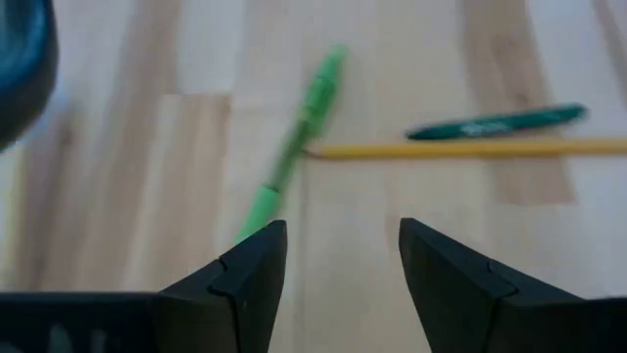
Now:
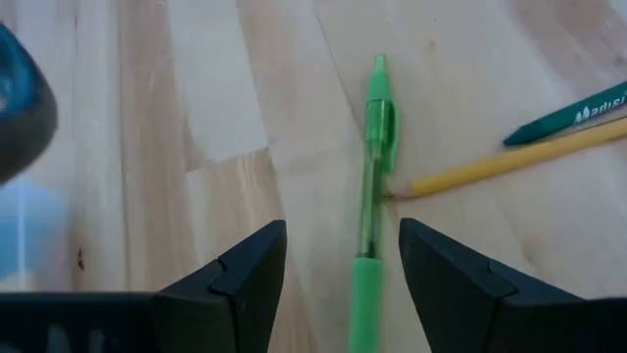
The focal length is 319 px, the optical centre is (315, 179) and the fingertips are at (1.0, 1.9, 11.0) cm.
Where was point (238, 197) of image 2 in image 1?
[195, 125]
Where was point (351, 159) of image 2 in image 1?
[291, 116]
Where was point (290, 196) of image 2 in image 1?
[234, 134]
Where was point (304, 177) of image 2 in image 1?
[250, 122]
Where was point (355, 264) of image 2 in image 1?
[259, 189]
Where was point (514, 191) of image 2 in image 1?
[404, 174]
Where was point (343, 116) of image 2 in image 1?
[297, 81]
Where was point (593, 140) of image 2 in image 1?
[478, 150]
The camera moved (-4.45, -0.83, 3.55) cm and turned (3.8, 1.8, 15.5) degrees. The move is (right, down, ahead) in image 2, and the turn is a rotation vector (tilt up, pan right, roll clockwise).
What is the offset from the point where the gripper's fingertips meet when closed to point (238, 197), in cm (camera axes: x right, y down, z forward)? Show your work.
Match in image 1: (195, 125)
Lens distortion: small
Corrected for the turn = (195, 125) rotated by (-3.8, -1.8, -15.5) degrees = (177, 181)
Disparity in x = 177 - 238 = -61 px
Pixels from centre = 177 - 315 = -138 px
Depth = (focal length · move right - pixels from centre · move ahead) / disparity = (319 · (-4.45) - (-138) · 3.55) / (-61) = (-1419.55 - (-489.9)) / (-61) = -929.65 / (-61) = 15.2 cm
Right of the camera = (x - centre x) · depth / focal length = (238 - 315) · 15.2 / 319 = -3.7 cm
Down from the camera = (y - centre y) · depth / focal length = (197 - 179) · 15.2 / 319 = 0.9 cm
From the fingertips = (right, down, depth) - fingertips = (-3.7, 0.9, 15.2) - (1.0, 1.9, 11.0) = (-4.7, -1.0, 4.2) cm
Between the fingers? no
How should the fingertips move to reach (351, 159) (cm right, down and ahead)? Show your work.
Match in image 1: (291, 116)
Lens distortion: small
Corrected for the turn = (291, 116) rotated by (-3.8, -1.8, -15.5) degrees = (268, 147)
Disparity in x = 268 - 351 = -83 px
Pixels from centre = 268 - 315 = -47 px
Depth = (focal length · move right - pixels from centre · move ahead) / disparity = (319 · (-4.45) - (-47) · 3.55) / (-83) = (-1419.55 - (-166.85)) / (-83) = -1252.7 / (-83) = 15.1 cm
Right of the camera = (x - centre x) · depth / focal length = (351 - 315) · 15.1 / 319 = 1.7 cm
Down from the camera = (y - centre y) · depth / focal length = (159 - 179) · 15.1 / 319 = -0.9 cm
From the fingertips = (right, down, depth) - fingertips = (1.7, -0.9, 15.1) - (1.0, 1.9, 11.0) = (0.7, -2.8, 4.1) cm
Between the fingers? no
